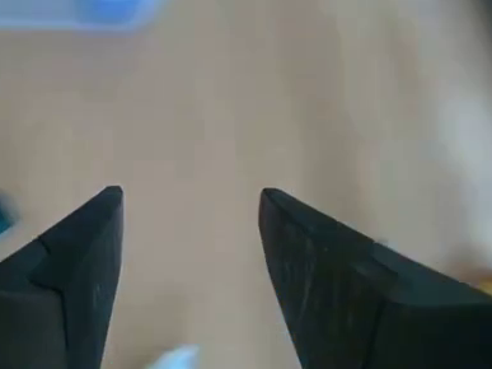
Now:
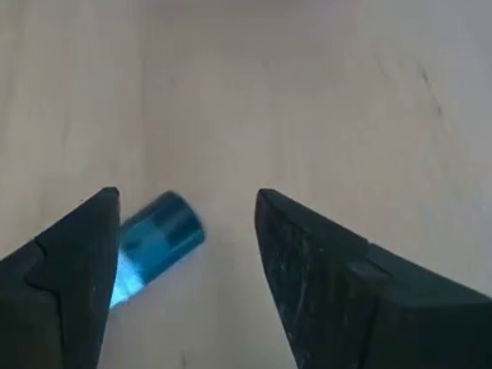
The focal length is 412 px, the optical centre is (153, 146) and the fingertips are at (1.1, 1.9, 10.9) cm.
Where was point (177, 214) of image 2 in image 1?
out of view
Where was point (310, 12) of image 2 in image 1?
[117, 56]
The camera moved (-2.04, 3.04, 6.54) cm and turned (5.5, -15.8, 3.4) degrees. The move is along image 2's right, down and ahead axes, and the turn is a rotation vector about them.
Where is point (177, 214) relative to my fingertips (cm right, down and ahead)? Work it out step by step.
Same point in image 1: out of view, so can't triangulate
Depth by eye ≈ 11.8 cm
Right of the camera = (x - centre x) · depth / focal length = (177 - 153) · 11.8 / 412 = 0.7 cm
Down from the camera = (y - centre y) · depth / focal length = (214 - 146) · 11.8 / 412 = 1.9 cm
Offset = (right, down, depth) - fingertips = (0.7, 1.9, 11.8) - (1.1, 1.9, 10.9) = (-0.4, 0.0, 0.9) cm
Would the fingertips close on that exact spot? maybe
